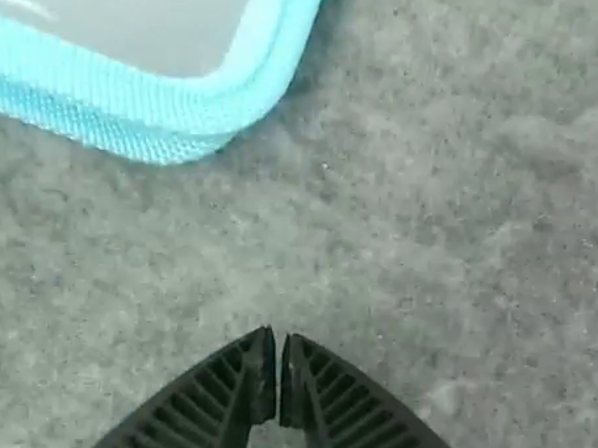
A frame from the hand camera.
Q: Where along the depth axis is the surface at (174, 68), counting from the camera, in centimeters? No need to be exact.
A: 14
Q: Check whether the distance from the camera to the surface at (354, 145) is below 30 centimetres.
A: Yes.
Q: What's the depth of the surface at (590, 309) in this frame, in centimeters? No need to be exact.
A: 15
Q: Tell me the distance from the camera to the surface at (158, 1). (in centimeters) No need to be exact.
A: 14
Q: So how far away from us is the surface at (271, 17) in this picture, in centimeters? No need to be exact.
A: 13
Q: Report the depth value at the surface at (226, 103). (in centimeters) No need to be exact.
A: 12
Q: At what distance from the camera does the surface at (109, 269) appear, in centimeters? No need to be exact.
A: 13
